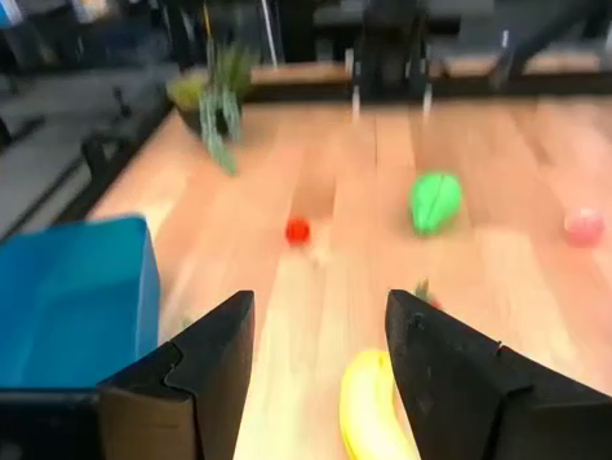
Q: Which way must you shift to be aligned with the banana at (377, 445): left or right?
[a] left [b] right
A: [b] right
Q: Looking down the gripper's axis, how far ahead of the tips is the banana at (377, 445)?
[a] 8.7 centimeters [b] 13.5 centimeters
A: [a] 8.7 centimeters
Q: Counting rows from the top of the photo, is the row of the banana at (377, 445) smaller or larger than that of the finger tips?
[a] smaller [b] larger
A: [b] larger
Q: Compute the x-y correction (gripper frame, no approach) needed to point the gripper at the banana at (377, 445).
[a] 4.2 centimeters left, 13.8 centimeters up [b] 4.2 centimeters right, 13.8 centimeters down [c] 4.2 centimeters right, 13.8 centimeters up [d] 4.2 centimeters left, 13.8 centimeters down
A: [b] 4.2 centimeters right, 13.8 centimeters down
